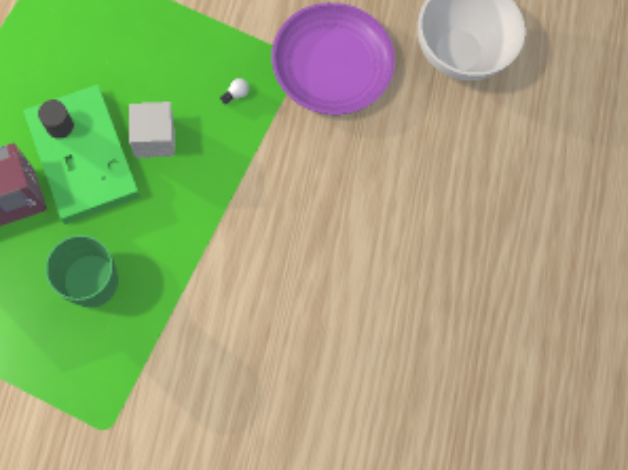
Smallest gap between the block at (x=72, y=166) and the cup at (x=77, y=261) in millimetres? about 42 millimetres
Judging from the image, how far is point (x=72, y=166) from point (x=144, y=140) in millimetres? about 95 millimetres
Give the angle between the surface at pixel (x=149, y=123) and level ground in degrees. about 0°
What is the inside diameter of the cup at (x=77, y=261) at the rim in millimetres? about 66 millimetres
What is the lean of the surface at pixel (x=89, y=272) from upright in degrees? about 90°
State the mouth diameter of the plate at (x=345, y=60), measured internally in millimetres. about 141 millimetres
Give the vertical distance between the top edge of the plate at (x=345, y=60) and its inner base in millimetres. about 16 millimetres
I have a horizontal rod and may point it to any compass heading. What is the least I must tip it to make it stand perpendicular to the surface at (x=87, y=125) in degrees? about 90°
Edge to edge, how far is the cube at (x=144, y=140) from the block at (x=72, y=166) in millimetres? about 10 millimetres
